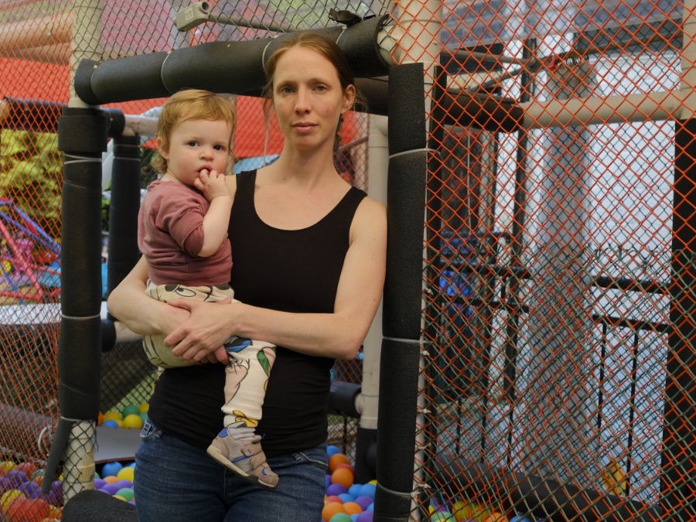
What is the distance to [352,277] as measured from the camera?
1891 mm

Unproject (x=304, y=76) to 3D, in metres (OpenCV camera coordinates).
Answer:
(-0.10, -0.44, 1.91)

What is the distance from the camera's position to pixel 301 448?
75.1 inches

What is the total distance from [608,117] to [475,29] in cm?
75

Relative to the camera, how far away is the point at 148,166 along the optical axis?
785 centimetres

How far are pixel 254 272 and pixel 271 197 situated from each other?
0.65 feet

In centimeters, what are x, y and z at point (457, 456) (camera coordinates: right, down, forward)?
(32, 58, 237)

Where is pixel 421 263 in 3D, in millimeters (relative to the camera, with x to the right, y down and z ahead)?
(191, 6, 2072)

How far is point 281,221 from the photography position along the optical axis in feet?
6.40

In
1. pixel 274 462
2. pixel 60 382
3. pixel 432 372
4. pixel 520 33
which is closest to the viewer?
pixel 274 462

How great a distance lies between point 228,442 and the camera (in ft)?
5.81

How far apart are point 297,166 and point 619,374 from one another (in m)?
4.42

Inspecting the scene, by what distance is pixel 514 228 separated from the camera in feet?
18.2

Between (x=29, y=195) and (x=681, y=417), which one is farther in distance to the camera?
(x=29, y=195)

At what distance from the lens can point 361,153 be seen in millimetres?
5445

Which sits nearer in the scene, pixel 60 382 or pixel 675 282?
pixel 675 282

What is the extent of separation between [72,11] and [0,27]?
0.72 meters

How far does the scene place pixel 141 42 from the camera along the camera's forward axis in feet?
12.0

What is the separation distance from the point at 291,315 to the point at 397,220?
0.39m

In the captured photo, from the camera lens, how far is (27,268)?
5.32 metres

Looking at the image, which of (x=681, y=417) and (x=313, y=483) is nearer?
(x=313, y=483)

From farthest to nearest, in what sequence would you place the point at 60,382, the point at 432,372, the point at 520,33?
the point at 520,33, the point at 60,382, the point at 432,372

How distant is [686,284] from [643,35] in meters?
3.17
